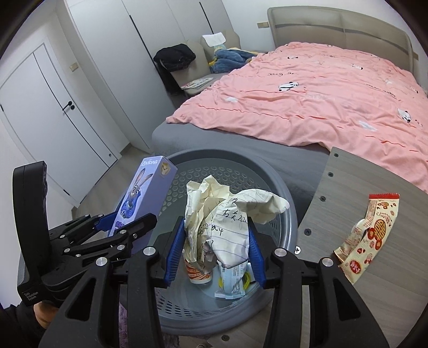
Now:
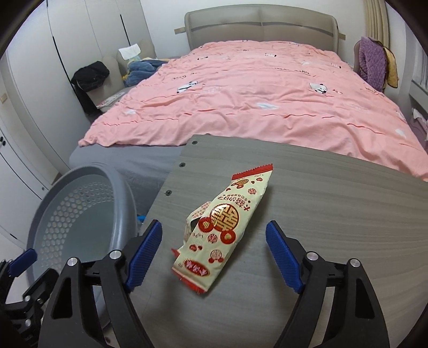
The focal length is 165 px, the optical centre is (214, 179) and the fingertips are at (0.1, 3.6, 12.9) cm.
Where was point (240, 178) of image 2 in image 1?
[379, 199]
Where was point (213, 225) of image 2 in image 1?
[374, 234]
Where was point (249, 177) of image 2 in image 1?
[386, 200]
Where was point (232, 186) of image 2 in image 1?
[379, 206]
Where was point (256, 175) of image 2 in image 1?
[390, 200]
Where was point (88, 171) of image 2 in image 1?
[219, 155]
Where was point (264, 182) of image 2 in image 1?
[397, 207]
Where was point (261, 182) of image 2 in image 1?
[395, 207]
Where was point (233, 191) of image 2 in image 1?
[382, 210]
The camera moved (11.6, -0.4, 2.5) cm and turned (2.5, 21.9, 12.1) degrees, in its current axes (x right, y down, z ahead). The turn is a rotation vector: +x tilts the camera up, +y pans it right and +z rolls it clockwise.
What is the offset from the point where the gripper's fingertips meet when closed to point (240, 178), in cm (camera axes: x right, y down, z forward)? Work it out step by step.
In image 1: (379, 199)
Lens distortion: too large to triangulate
Depth ≈ 16.1 cm
Right of the camera = (x − centre x) × depth ÷ focal length = (240 − 214) × 16.1 ÷ 165 = 2.5 cm
Down from the camera = (y − centre y) × depth ÷ focal length = (178 − 179) × 16.1 ÷ 165 = -0.1 cm
Offset = (right, down, depth) − fingertips = (2.5, -0.1, 16.1) − (0.1, 3.6, 12.9) = (2.4, -3.7, 3.2) cm
Would the fingertips close on that exact spot? no
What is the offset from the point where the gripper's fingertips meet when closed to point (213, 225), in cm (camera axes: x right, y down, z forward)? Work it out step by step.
In image 1: (374, 234)
Lens distortion: too large to triangulate
Depth ≈ 11.6 cm
Right of the camera ≈ -0.1 cm
Down from the camera ≈ 3.4 cm
Offset = (right, down, depth) − fingertips = (-0.1, 3.4, 11.6) − (0.1, 3.6, 12.9) = (-0.2, -0.2, -1.3) cm
Would the fingertips close on that exact spot? yes
